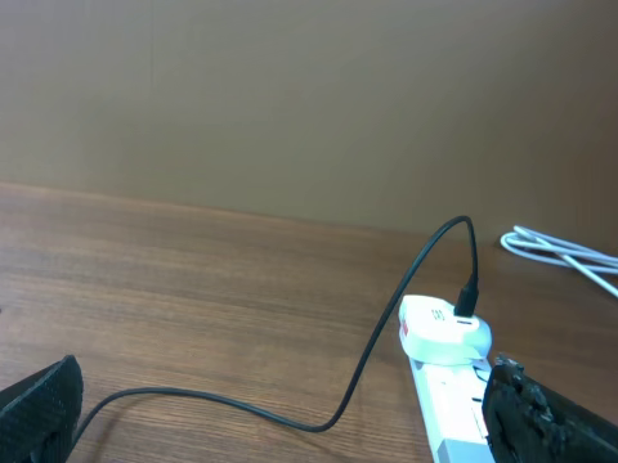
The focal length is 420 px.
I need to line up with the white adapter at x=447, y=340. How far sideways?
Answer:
5.1 in to the right.
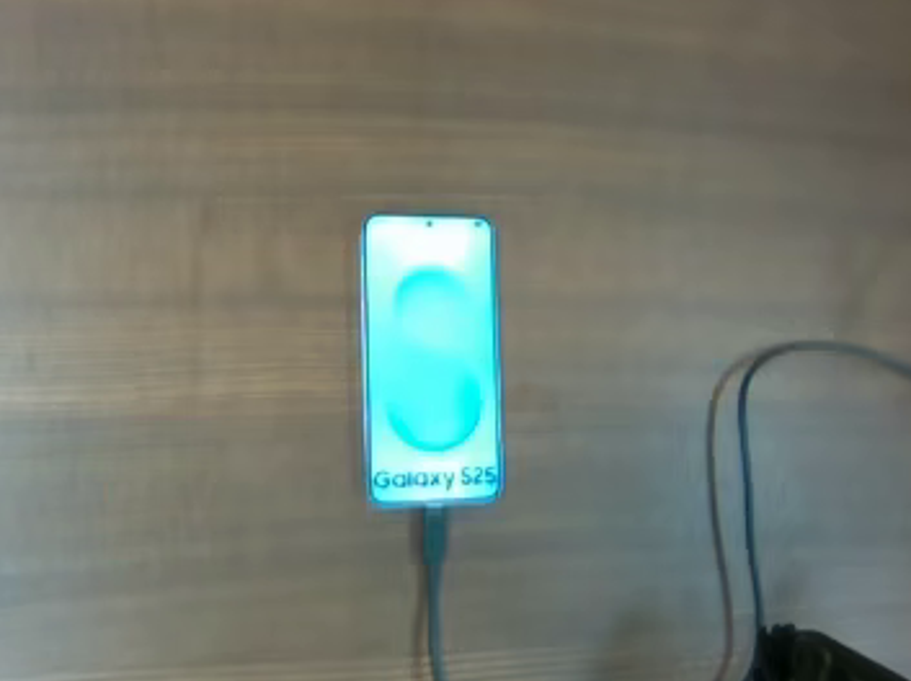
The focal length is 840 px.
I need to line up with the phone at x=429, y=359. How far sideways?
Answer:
0.9 in to the right.
